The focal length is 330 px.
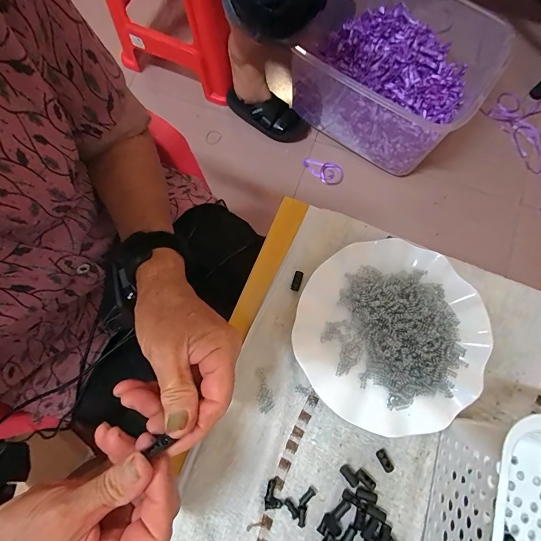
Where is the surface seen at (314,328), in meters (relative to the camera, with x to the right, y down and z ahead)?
(0.044, 0.058, 0.333)

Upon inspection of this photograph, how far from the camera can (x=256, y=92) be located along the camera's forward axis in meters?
0.908

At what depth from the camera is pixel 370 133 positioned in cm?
84.8

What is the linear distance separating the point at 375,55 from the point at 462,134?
32.8 centimetres

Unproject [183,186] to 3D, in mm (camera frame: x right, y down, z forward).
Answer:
(-118, -114, 453)

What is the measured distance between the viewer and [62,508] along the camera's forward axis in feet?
0.635

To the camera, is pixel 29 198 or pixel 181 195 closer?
pixel 29 198

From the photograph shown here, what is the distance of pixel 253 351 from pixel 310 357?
0.191 feet

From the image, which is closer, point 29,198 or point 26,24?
point 26,24

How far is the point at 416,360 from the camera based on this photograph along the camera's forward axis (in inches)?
12.68

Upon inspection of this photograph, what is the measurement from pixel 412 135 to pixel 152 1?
949 mm

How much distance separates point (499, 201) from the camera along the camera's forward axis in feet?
2.932

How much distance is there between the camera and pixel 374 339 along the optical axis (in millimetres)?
335

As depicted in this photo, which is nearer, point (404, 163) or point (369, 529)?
point (369, 529)

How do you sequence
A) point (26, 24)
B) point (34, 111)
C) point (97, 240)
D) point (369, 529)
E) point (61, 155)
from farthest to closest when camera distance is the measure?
1. point (97, 240)
2. point (369, 529)
3. point (61, 155)
4. point (34, 111)
5. point (26, 24)

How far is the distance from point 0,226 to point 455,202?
3.165ft

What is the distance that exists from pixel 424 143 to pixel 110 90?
0.781 m

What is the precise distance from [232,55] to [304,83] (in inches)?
7.81

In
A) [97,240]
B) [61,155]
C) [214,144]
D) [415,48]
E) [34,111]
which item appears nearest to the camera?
[34,111]

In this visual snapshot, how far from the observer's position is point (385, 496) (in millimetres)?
310

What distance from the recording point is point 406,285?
0.346m

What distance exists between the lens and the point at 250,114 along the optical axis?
3.086ft

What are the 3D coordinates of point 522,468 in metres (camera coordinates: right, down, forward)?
(0.236, 0.186, 0.311)
